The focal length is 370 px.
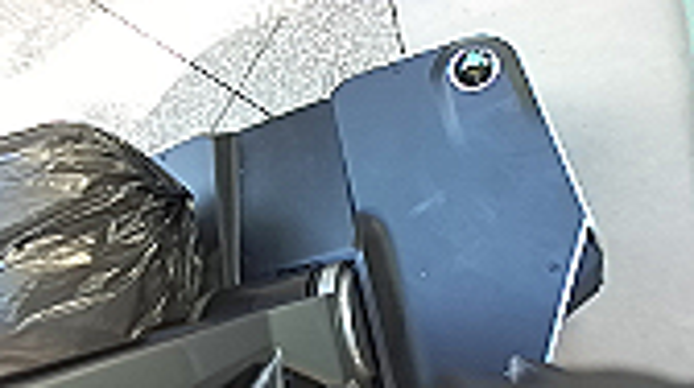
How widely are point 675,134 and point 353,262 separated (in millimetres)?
592

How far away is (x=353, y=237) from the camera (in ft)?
1.519

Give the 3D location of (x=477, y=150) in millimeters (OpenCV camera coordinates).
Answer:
(148, -49, 421)

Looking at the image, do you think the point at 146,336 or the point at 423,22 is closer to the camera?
the point at 146,336

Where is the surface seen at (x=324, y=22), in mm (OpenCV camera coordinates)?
(-48, -382, 828)

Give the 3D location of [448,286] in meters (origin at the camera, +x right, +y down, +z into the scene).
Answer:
(0.108, 0.099, 0.395)

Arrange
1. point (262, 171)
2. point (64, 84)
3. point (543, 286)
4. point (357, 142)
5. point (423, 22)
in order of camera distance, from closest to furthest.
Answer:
point (543, 286) → point (357, 142) → point (262, 171) → point (423, 22) → point (64, 84)

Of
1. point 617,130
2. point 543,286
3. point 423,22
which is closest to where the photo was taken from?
point 543,286

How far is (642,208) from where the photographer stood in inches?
23.47

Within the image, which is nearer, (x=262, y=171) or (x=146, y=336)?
(x=146, y=336)

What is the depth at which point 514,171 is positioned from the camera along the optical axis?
15.94 inches

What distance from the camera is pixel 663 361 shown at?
552 millimetres

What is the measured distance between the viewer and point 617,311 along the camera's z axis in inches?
22.83

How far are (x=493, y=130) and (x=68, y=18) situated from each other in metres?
1.265

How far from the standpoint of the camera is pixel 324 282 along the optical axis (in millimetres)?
349

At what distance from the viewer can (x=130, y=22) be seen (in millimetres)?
1006

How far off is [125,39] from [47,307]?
3.167 ft

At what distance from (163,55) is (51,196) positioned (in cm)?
79.5

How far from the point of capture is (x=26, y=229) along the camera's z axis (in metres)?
0.274

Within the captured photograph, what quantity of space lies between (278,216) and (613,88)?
60.3 cm

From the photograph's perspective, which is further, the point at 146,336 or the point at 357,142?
the point at 357,142

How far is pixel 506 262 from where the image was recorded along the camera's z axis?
386 millimetres

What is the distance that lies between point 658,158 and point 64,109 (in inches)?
54.10
